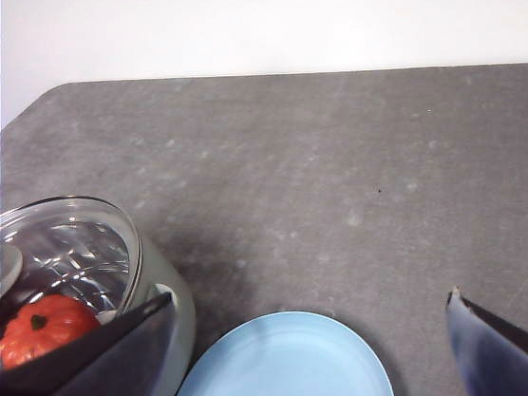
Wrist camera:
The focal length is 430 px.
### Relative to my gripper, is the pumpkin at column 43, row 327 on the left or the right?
Left

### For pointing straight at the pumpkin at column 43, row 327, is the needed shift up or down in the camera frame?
Down

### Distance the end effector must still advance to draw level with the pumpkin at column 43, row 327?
0.195 m

